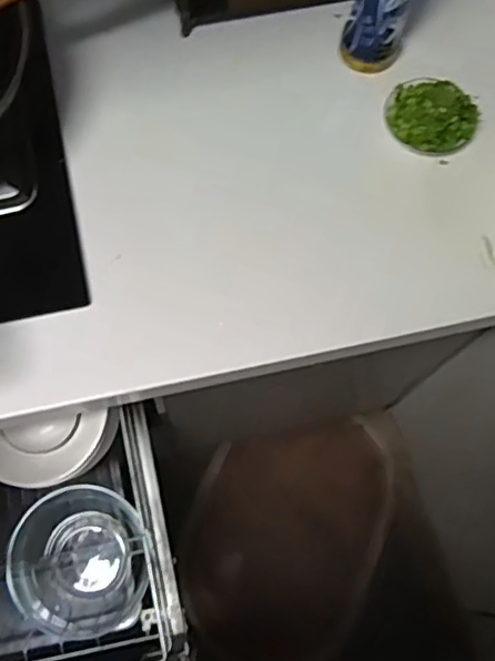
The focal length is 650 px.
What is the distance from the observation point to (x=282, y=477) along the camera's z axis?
136.1 centimetres

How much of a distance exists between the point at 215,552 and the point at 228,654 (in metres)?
0.19

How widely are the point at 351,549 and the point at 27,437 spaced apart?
81.1 centimetres

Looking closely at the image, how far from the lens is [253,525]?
1.33m

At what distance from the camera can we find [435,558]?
1.36 metres

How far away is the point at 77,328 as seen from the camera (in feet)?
2.22

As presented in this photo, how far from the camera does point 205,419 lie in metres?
1.30

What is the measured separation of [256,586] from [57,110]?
0.98 metres

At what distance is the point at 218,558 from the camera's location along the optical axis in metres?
1.29

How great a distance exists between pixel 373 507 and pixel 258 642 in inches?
13.85

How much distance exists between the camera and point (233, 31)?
0.80 m

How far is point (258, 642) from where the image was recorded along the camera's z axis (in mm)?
1277

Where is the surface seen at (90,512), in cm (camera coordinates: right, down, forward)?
(-21.9, 25.0, 87.2)

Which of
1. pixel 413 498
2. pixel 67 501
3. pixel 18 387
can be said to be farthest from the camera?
pixel 413 498

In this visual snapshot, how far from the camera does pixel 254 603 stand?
129.6 cm

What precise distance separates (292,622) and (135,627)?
0.55 meters

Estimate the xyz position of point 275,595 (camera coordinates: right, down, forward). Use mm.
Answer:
(48, 527, 1311)

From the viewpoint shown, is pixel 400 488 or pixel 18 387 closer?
pixel 18 387

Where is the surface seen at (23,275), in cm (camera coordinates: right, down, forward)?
(-27.4, -6.7, 75.8)

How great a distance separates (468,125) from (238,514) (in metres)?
0.88

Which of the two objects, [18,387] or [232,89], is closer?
[18,387]

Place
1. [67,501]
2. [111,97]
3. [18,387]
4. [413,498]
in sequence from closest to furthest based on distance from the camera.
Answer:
[18,387], [111,97], [67,501], [413,498]

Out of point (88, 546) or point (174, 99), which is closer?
point (174, 99)
